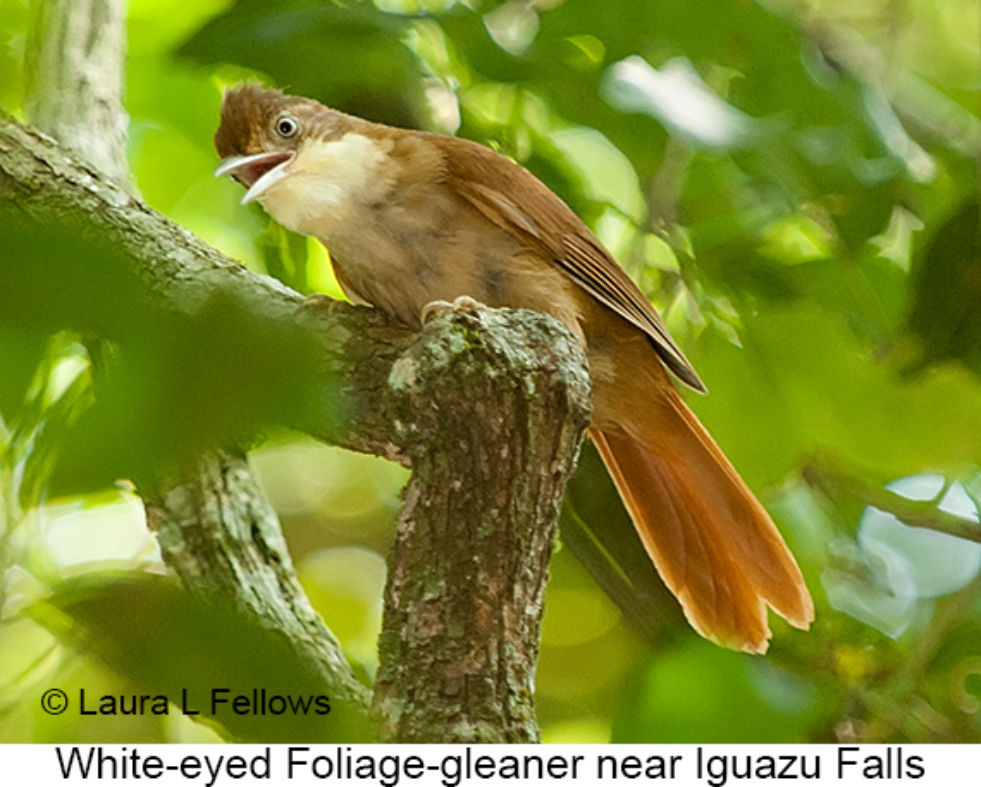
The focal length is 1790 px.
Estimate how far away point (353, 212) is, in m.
0.412
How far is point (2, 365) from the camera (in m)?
0.224
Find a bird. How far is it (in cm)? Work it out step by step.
Location: (549, 269)
Edges: (245, 83), (813, 605)
Size in the image = √((813 - 245)² + (605 - 83)²) = 771 px
Physical size ≈ 18.0 cm
Depth = focal length · physical size / size in the image = 1790 · 18.0 / 771 = 41.8 cm
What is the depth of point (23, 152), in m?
0.376
